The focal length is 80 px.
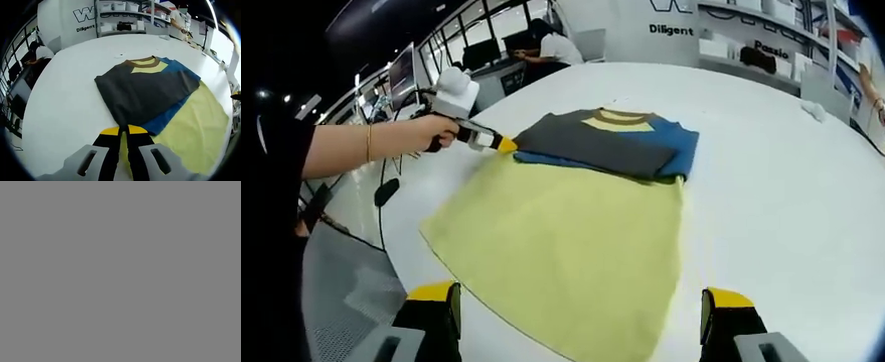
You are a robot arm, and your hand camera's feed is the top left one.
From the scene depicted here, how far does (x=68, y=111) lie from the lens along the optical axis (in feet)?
0.478

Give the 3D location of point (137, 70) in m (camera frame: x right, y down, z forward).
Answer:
(0.043, -0.057, 0.221)

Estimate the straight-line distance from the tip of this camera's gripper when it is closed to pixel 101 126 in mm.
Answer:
36

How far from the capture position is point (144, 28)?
171.1 centimetres

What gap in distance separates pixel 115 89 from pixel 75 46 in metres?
0.673

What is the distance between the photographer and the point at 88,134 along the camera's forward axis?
11.6 cm

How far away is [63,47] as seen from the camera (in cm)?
157.8

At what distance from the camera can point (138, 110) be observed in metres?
0.139

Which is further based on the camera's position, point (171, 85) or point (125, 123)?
point (171, 85)

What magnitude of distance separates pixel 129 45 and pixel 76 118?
0.440 m

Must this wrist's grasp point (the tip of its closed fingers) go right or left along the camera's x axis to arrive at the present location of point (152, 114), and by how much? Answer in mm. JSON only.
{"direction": "right", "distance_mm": 58}

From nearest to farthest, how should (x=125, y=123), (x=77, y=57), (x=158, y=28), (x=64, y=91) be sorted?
(x=125, y=123) → (x=64, y=91) → (x=77, y=57) → (x=158, y=28)

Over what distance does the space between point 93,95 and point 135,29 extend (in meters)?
2.318

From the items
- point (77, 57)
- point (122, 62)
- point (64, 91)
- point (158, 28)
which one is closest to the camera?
point (64, 91)

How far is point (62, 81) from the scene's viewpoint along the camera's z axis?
0.706ft

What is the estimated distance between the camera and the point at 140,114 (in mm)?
134

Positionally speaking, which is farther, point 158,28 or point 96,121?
point 158,28

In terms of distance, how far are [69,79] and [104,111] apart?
0.175m

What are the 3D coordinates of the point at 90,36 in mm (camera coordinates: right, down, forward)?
(-908, -1559, 1805)

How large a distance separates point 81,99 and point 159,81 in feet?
0.636

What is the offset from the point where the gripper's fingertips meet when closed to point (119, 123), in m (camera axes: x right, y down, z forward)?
(-0.002, 0.004, 0.002)

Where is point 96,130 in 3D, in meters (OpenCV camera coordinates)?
(-0.045, 0.070, 0.122)

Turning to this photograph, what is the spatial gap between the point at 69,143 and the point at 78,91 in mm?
128

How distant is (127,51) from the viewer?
344 millimetres

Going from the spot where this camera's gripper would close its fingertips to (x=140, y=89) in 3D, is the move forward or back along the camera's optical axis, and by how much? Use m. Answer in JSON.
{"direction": "forward", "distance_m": 0.046}

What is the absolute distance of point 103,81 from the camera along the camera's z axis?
19.0cm

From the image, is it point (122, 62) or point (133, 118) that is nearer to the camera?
point (133, 118)
